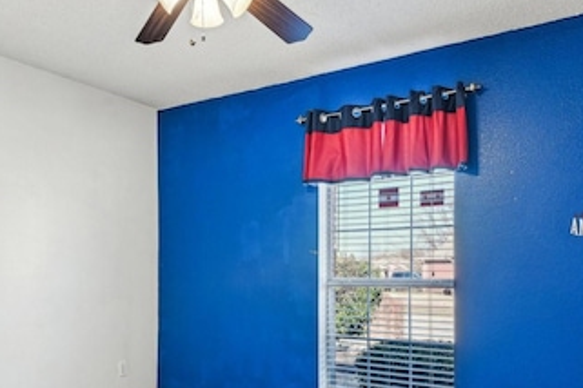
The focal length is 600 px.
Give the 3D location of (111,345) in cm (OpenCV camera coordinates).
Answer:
(-138, 116, 441)

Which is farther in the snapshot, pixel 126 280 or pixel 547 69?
pixel 126 280

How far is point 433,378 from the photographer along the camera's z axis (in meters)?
3.65

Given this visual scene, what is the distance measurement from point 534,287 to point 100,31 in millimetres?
2836

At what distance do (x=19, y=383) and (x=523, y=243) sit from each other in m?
3.23

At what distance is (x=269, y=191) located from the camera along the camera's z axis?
14.6 ft

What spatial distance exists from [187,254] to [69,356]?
1.22 metres

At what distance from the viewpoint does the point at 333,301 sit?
13.7 ft

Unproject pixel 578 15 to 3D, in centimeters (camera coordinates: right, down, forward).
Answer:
(152, -93, 345)

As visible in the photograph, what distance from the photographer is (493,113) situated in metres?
3.65

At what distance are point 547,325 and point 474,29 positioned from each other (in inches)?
67.2

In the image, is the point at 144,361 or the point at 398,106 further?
the point at 144,361

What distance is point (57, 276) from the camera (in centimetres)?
406

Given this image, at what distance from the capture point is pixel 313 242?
4.21 m

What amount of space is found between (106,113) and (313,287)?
6.73 ft

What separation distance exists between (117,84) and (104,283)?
1.48 m

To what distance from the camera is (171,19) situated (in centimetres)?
259

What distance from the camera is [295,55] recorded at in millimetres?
3919

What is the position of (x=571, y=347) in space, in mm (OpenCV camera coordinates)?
(1496, 833, 3251)

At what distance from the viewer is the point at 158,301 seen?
4.88 meters

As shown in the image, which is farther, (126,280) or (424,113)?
(126,280)
